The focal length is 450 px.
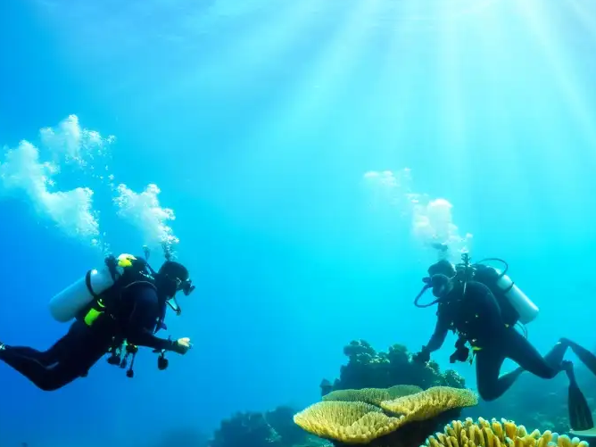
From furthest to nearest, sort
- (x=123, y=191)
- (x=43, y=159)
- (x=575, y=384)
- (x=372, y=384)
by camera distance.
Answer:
(x=123, y=191) > (x=43, y=159) > (x=372, y=384) > (x=575, y=384)

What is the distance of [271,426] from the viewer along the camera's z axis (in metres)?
19.8

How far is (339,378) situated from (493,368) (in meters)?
5.74

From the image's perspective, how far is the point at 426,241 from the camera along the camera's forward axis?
647 inches

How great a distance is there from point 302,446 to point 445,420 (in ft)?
39.3

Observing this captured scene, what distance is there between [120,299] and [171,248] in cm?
258

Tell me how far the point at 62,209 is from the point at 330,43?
4955cm

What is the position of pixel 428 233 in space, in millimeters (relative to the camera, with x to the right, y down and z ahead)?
(6545, 500, 23256)

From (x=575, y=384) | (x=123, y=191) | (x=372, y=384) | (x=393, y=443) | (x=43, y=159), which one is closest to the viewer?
(x=393, y=443)

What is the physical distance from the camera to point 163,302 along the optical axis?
21.6ft

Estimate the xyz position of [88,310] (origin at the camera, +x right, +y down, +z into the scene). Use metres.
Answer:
(-3.20, 1.32, 6.61)

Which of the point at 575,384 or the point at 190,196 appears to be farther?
the point at 190,196

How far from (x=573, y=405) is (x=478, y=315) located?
1.96 m

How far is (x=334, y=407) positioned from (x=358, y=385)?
20.9ft

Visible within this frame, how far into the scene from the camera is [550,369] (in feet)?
25.9

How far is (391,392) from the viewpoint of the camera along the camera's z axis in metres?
7.63

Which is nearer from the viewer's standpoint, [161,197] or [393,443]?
[393,443]

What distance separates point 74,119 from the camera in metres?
49.0

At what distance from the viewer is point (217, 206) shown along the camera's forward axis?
75283 mm

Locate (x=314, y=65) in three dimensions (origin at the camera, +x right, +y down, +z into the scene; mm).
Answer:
(1332, -14079, 40140)

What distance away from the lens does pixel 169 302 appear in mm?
6848

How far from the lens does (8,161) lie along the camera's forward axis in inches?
2326

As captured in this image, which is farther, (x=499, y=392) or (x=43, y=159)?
(x=43, y=159)
